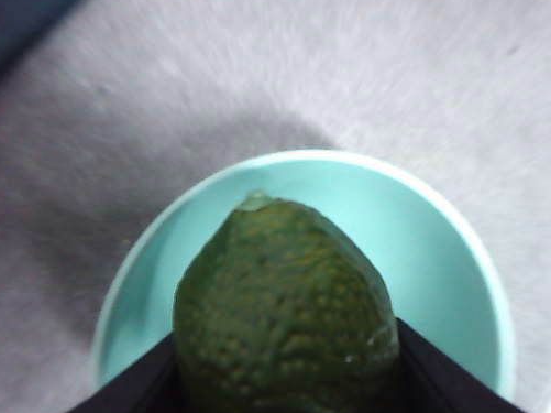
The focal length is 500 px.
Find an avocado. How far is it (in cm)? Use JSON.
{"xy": [285, 324], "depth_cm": 9.2}
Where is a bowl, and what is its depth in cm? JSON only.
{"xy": [434, 265], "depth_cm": 16.7}
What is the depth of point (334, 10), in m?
0.215
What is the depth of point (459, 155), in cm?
22.3
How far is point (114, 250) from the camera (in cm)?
18.5
